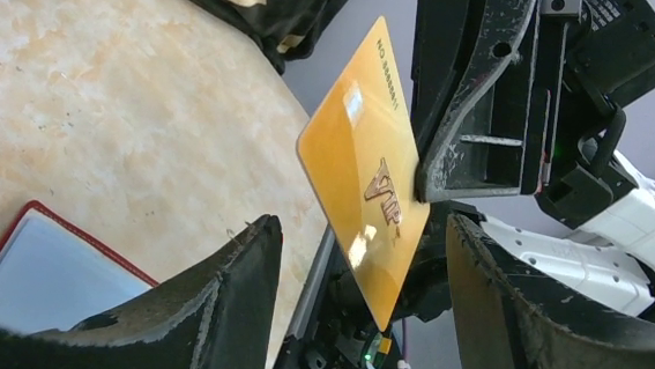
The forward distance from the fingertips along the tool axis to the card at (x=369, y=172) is 0.6 centimeters.
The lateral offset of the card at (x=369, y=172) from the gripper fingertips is 0.2 centimeters to the right.
